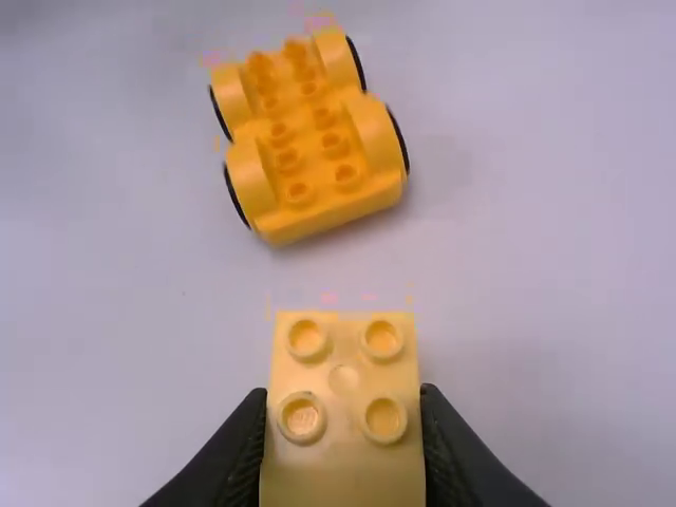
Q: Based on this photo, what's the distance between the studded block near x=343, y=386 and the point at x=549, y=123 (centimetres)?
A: Around 13.4 centimetres.
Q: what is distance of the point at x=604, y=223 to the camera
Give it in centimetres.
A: Around 13.3 centimetres.
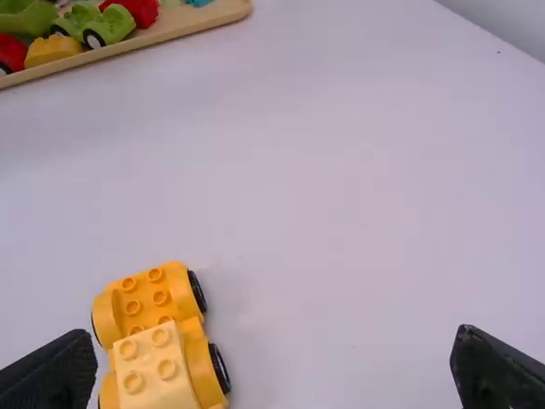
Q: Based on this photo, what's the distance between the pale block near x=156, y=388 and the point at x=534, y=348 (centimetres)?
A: Around 20.0 centimetres.
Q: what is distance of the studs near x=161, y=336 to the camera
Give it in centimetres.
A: Around 18.1 centimetres.
